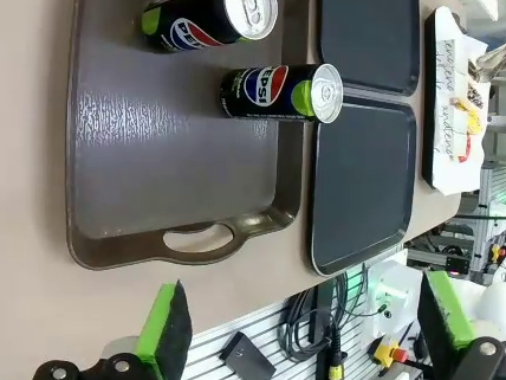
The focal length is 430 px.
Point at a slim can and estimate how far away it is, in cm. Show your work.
Position in the image: (304, 92)
Edges: (281, 65), (281, 118)
Apparent span = 118 - 65 = 53 px
True span ≈ 4.7 cm
Distance from the camera = focal length · true span / apparent span = 430 · 4.7 / 53 = 38.1 cm
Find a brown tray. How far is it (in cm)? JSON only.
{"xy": [160, 165], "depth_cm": 38.3}
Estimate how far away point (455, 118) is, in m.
0.88
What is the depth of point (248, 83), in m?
0.39
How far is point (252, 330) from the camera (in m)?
0.73
